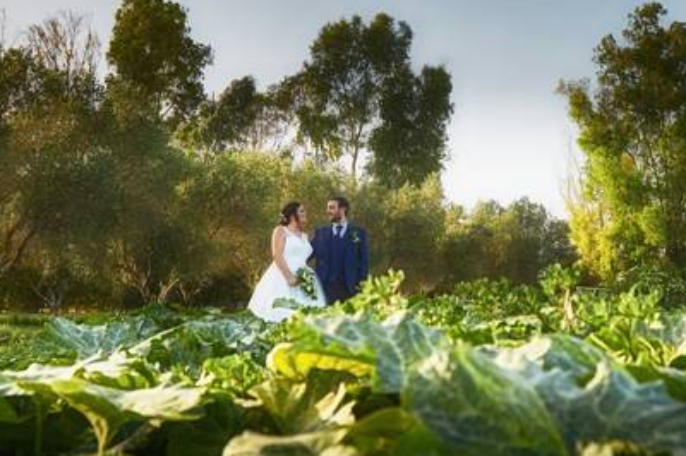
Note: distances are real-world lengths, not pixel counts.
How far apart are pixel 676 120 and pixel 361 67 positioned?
2624cm

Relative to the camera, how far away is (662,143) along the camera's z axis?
24185mm

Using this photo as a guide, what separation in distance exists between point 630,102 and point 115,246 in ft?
55.4

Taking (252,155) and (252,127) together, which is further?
(252,127)

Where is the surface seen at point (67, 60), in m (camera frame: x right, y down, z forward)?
(-9.45, -5.93, 30.86)

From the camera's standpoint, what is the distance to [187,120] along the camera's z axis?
43.9m

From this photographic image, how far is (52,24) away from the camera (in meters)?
31.0

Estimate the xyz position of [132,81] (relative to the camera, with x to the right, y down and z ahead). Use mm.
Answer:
(-9916, -7172, 42081)

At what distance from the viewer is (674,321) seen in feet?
4.85

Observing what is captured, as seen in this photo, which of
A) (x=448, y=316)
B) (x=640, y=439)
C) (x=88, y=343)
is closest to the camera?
(x=640, y=439)

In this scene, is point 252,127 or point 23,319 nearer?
point 23,319

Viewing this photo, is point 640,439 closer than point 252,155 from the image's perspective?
Yes

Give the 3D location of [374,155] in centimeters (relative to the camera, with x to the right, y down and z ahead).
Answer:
(193, -418, 4739)

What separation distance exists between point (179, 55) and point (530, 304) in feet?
132

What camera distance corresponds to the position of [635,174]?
939 inches

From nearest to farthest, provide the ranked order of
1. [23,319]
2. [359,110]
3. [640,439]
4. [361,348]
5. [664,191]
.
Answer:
1. [640,439]
2. [361,348]
3. [664,191]
4. [23,319]
5. [359,110]

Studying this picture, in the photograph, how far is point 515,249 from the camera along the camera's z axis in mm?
40368

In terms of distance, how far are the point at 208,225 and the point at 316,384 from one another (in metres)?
30.7

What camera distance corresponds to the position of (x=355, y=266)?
10975 mm

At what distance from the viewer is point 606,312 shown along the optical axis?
2625 millimetres

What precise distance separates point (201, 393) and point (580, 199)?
25600 mm

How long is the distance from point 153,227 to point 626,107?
15446 millimetres

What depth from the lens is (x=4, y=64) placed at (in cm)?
2574
